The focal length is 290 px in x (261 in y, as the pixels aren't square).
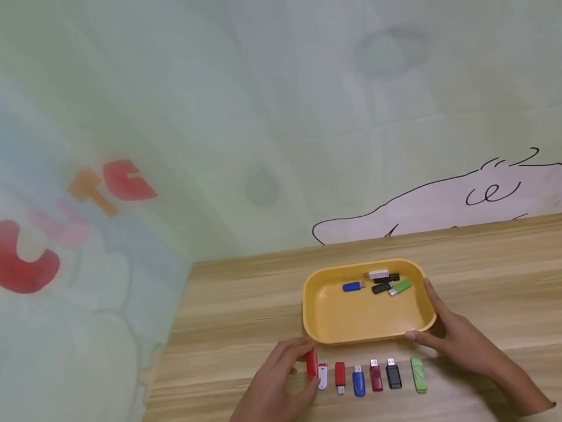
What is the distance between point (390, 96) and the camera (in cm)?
42.1

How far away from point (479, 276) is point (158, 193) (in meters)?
0.670

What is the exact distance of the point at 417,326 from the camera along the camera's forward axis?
0.512 m

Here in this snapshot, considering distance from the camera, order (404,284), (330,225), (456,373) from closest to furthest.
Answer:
(456,373), (404,284), (330,225)

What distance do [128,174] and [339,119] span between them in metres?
0.385

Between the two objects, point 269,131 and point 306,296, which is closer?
point 269,131

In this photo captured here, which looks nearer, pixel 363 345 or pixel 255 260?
pixel 363 345

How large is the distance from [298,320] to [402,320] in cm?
21.0

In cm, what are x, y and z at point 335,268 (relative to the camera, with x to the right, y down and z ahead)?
(11.8, 13.8, 61.0)

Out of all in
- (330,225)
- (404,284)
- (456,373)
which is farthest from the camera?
(330,225)

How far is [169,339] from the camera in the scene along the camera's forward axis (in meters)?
0.627

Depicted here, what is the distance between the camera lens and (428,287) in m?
0.494

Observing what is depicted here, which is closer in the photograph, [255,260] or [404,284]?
[404,284]

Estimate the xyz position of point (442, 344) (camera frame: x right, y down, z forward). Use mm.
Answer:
(254, 235, 417)

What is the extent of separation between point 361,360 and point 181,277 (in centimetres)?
44.4

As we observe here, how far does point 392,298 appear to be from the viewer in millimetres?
565

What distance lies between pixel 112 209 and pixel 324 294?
0.436m

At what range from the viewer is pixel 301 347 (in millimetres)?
436

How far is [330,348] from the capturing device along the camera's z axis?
1.746 ft

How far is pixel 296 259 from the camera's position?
0.690 meters

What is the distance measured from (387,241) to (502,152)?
0.320m

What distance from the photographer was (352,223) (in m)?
0.646

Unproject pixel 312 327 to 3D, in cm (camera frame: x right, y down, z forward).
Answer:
(6.0, 24.4, 53.5)
